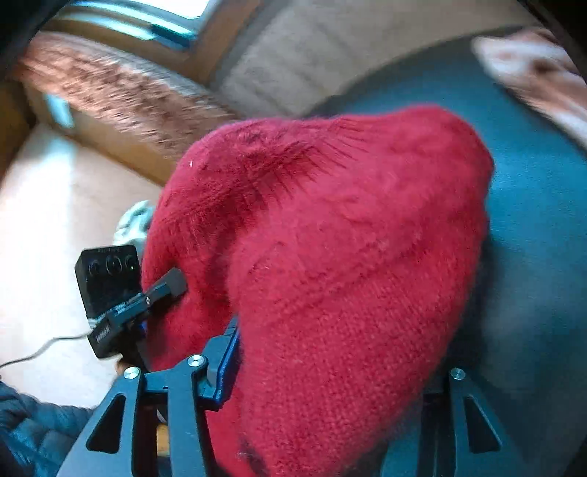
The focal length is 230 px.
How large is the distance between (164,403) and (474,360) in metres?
0.175

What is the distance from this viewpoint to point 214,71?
1.817ft

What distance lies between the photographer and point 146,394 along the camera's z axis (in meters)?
0.060

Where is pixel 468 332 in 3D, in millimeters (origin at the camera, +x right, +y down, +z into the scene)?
(121, 54, 117)

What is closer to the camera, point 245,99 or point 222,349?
point 222,349

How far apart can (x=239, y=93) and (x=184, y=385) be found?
84.0cm

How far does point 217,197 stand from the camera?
0.428ft

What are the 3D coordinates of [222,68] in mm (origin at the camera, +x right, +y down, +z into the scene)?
(-234, -617, 540)

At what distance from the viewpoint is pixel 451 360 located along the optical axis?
0.117 m

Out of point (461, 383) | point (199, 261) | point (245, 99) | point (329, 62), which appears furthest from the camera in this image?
point (245, 99)

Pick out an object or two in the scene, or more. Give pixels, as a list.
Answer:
- cable [28, 358]
- pale cloth [531, 73]

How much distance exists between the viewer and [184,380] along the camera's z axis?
0.066m

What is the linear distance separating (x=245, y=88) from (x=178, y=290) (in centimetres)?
75.0

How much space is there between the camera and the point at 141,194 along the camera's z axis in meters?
1.465

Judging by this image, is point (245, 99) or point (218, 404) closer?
point (218, 404)

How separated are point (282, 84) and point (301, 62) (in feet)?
0.344

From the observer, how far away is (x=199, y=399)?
0.205 ft

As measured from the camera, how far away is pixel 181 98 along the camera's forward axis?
0.563m
